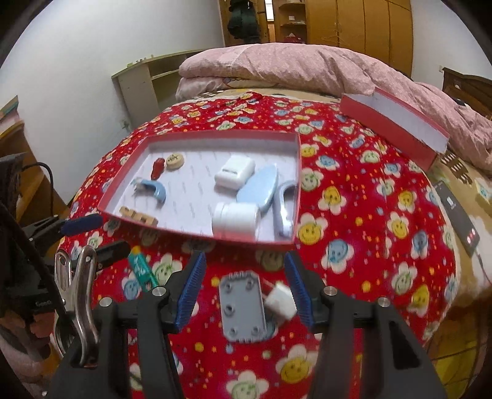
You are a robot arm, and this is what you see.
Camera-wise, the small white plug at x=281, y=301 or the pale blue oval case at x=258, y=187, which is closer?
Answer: The small white plug
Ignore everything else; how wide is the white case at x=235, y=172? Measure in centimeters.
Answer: Approximately 5.5 cm
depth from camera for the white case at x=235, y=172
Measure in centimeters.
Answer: Approximately 23.7 cm
